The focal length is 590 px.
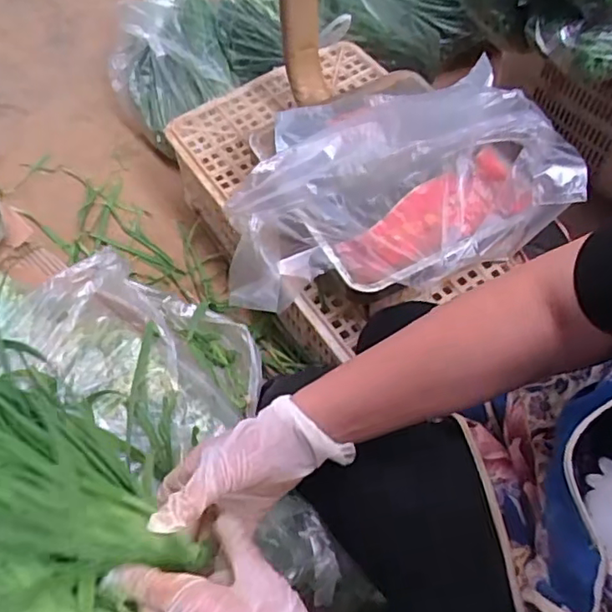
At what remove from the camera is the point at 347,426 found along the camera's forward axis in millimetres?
411

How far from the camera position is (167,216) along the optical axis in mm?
1132

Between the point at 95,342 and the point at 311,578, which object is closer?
the point at 311,578

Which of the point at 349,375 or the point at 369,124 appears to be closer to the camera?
the point at 349,375

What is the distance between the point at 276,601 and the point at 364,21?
3.280ft

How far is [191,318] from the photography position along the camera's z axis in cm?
70.6

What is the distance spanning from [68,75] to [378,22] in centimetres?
74.9

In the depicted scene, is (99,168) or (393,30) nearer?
(393,30)

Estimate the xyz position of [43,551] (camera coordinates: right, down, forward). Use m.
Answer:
(-0.169, 0.159, 0.381)

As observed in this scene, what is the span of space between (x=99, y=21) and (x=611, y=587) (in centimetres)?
156.9

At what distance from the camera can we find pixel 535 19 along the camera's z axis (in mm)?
796

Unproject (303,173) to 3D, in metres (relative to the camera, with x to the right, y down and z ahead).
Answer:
(-0.003, -0.148, 0.656)

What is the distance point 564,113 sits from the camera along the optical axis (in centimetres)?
104.5

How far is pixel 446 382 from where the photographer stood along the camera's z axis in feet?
1.308

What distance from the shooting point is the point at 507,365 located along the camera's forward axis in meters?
0.393

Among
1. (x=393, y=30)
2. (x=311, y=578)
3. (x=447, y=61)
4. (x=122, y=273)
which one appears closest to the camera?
(x=311, y=578)

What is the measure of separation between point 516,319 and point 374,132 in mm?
346

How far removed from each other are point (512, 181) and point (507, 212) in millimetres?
40

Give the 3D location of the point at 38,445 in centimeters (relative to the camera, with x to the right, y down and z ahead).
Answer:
(-20.7, 10.8, 45.6)

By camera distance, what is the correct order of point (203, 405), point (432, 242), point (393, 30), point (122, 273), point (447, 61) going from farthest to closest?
point (447, 61), point (393, 30), point (432, 242), point (122, 273), point (203, 405)

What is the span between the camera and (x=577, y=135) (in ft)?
3.444

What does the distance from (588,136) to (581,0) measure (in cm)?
32.9

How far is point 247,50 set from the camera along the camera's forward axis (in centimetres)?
116.9
